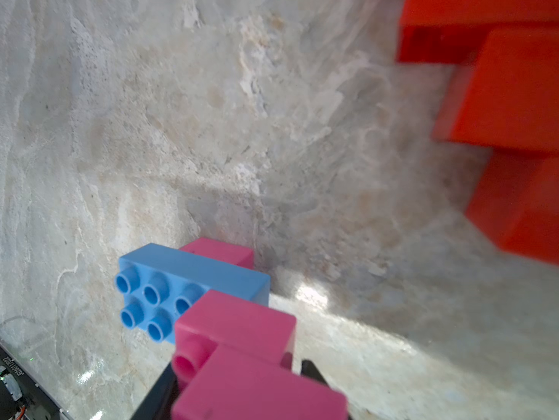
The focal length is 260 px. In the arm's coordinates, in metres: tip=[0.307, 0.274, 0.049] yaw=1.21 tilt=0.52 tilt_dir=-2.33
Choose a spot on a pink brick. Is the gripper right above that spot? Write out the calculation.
Pink brick: pixel (247, 409)
Where the gripper would land: (282, 320)
Offset right in the picture ≈ 0.017 m, after correcting for the viewing angle (in raw pixels, the point is left of the landing spot)
Offset up in the picture ≈ 0.026 m, after correcting for the viewing angle (in raw pixels, the point is below the landing spot)
Picture right, in the arm's axes = (cos(yaw), sin(yaw)) = (cos(1.21), sin(1.21)) = (0.353, 0.936)
Picture up, in the arm's axes = (-sin(yaw), cos(yaw)) = (-0.936, 0.353)
Move = offset right * picture right + offset up * picture up = 0.017 * (0.353, 0.936) + 0.026 * (-0.936, 0.353) = (-0.018, 0.025) m
Target = tip + move = (0.307, 0.274) + (-0.018, 0.025) = (0.289, 0.299) m
Length of the move = sqrt((-0.018)^2 + 0.025^2) = 0.031 m
Lined up (within 0.02 m)? 0.031 >= 0.02, so no
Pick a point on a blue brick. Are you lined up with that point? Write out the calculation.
Blue brick: pixel (163, 278)
Where the gripper would land: (282, 320)
Offset right in the picture ≈ -0.036 m
Offset up in the picture ≈ 0.028 m
Picture right, in the arm's axes = (cos(yaw), sin(yaw)) = (cos(1.21), sin(1.21)) = (0.353, 0.936)
Picture up, in the arm's axes = (-sin(yaw), cos(yaw)) = (-0.936, 0.353)
Move = offset right * picture right + offset up * picture up = -0.036 * (0.353, 0.936) + 0.028 * (-0.936, 0.353) = (-0.039, -0.024) m
Target = tip + move = (0.307, 0.274) + (-0.039, -0.024) = (0.268, 0.250) m
Length of the move = sqrt((-0.039)^2 + (-0.024)^2) = 0.046 m
Lined up (within 0.02 m)? 0.046 >= 0.02, so no
